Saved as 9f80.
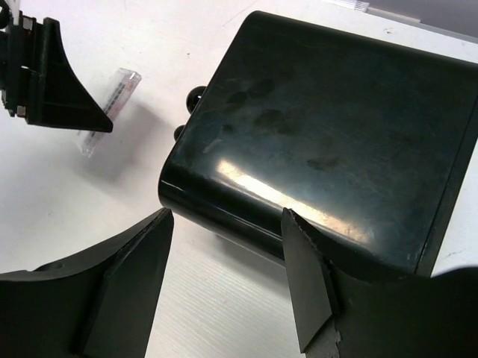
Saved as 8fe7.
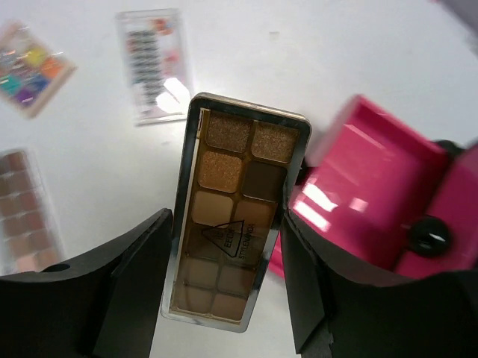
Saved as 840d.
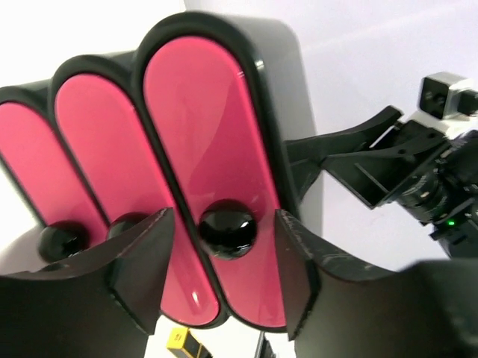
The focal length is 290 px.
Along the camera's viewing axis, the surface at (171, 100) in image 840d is 5.4 in out.
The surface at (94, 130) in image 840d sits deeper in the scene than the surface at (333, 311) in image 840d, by 3.8 in.
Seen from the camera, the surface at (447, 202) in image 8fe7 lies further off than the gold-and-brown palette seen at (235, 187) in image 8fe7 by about 3.2 in.
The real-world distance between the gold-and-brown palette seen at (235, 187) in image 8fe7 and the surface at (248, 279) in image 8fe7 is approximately 2.2 in.
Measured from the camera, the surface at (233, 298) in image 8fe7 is 6.5 in away.
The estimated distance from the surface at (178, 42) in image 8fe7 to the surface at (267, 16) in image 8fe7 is 4.2 in.
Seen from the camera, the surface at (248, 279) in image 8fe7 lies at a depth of 6.3 in.
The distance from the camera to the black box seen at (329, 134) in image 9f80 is 8.0 in.
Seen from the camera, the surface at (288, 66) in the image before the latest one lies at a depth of 13.4 in.
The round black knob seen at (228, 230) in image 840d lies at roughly 5.6 in from the camera.
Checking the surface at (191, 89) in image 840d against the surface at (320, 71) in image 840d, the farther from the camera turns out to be the surface at (320, 71) in image 840d.
